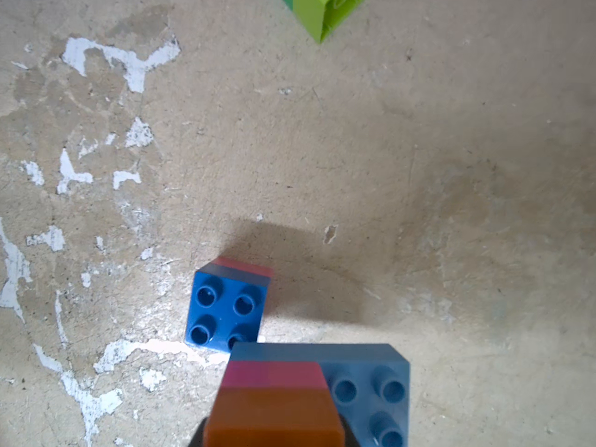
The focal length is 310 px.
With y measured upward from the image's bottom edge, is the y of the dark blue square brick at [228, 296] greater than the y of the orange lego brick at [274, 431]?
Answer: yes
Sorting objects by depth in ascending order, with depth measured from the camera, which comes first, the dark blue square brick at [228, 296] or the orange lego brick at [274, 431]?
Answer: the orange lego brick
